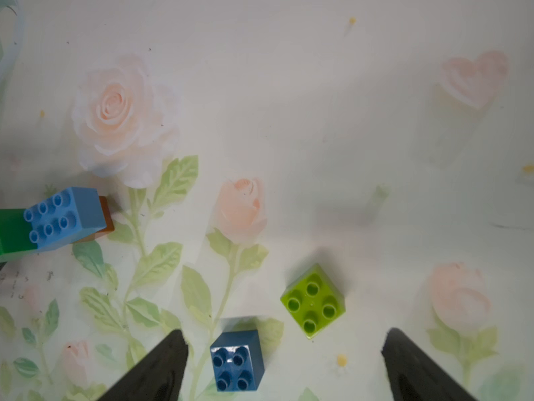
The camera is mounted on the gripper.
<question>If a loop walks image rows from top to bottom, which of the light blue brick near (66,218) or the green brick near (311,298) does it hit first?</question>
<answer>the light blue brick</answer>
<question>Were the light blue brick near (66,218) dragged directly away from the gripper, would it drift left or right in this view?</question>
<answer>left</answer>
<question>If you're looking at the light blue brick near (66,218) in the image and want to look at the green brick near (311,298) next, which way do you shift your gaze, left or right?</question>
<answer>right</answer>
